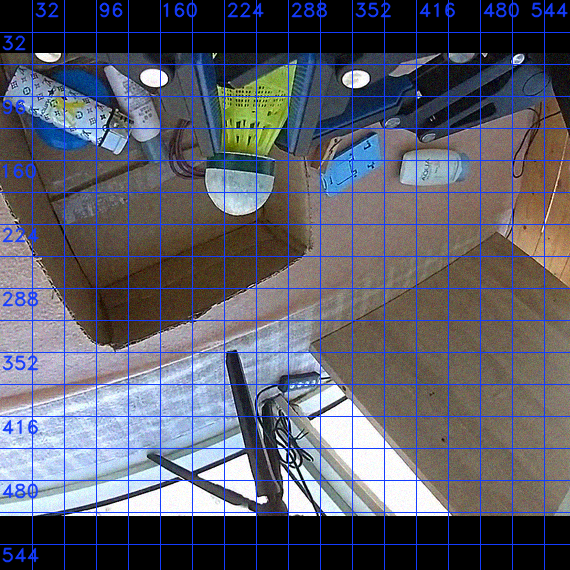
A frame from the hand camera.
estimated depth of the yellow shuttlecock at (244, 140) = 12 cm
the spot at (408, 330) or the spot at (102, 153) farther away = The spot at (408, 330)
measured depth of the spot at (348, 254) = 40 cm
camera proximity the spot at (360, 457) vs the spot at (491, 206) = The spot at (360, 457)
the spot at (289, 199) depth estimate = 25 cm
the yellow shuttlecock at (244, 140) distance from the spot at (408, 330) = 42 cm
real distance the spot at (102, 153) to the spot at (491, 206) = 68 cm
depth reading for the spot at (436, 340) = 47 cm
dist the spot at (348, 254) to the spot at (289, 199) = 17 cm
